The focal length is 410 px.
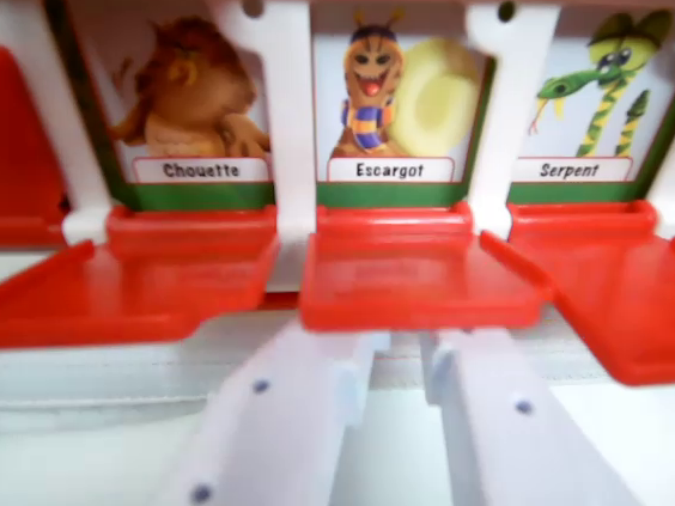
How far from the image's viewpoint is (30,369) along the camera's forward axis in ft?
0.27

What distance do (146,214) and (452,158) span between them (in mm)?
53

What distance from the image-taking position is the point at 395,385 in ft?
0.28

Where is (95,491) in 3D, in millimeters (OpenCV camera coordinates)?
(-52, 51, 94)

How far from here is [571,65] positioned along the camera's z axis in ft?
0.20

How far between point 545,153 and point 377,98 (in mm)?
31

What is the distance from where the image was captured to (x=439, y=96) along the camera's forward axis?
0.06 meters

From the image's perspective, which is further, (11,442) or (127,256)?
(11,442)

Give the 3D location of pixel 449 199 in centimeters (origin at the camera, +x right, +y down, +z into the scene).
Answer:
(2.1, -1.0, 7.5)

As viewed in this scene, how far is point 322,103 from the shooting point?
63 millimetres

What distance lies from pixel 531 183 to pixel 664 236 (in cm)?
2.4

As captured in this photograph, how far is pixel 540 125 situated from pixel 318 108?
0.120 ft

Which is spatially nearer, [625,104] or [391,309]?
[391,309]

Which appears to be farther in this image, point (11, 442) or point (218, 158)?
point (11, 442)

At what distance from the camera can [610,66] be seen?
0.198 ft

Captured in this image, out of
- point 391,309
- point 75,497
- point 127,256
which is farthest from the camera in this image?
point 75,497

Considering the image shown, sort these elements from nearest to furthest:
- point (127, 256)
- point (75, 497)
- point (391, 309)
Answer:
point (391, 309) < point (127, 256) < point (75, 497)

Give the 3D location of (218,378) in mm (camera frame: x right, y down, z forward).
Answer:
(-24, 25, 85)

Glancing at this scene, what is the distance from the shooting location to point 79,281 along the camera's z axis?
0.179ft

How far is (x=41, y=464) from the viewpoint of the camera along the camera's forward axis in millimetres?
96

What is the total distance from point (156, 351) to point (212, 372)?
0.037 ft

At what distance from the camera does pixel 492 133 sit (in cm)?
6.2

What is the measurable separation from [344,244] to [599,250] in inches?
1.59
